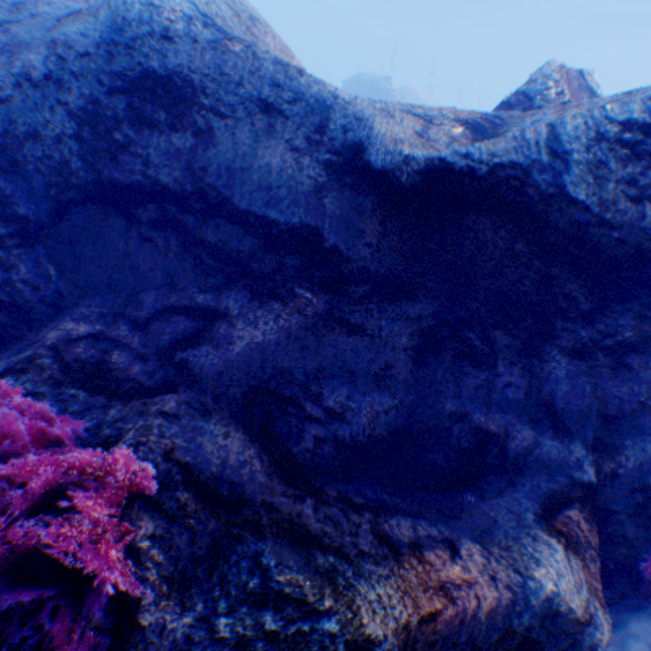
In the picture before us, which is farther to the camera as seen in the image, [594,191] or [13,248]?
[13,248]

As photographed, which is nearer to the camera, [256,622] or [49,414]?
[256,622]

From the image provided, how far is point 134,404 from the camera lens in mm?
3198

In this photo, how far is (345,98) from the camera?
3909 mm

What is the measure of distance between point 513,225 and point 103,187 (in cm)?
294

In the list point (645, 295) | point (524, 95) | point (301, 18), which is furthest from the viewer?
point (301, 18)

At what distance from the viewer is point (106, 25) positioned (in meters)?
4.00

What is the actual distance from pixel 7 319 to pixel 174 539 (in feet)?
7.76

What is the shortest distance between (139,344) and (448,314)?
221 cm

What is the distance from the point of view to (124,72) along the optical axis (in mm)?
3976

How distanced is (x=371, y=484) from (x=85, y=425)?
6.27 feet

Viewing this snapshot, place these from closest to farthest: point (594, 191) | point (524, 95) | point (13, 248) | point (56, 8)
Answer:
point (594, 191), point (13, 248), point (56, 8), point (524, 95)

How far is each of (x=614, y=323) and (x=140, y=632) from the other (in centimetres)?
333

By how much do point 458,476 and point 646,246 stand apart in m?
2.06

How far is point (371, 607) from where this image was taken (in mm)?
2244

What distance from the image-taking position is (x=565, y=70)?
5.86m

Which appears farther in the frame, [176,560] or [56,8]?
[56,8]

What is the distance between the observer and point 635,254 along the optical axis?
3211 millimetres

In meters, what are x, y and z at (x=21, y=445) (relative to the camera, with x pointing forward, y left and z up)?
(2.29, 1.20, -0.49)

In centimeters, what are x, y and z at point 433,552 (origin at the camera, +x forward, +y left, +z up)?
(269, -59, -121)

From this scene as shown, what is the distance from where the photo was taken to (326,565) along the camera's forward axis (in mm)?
2452

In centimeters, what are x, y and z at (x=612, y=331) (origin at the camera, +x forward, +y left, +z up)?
(350, -208, -4)

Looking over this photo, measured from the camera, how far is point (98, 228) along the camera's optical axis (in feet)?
13.7
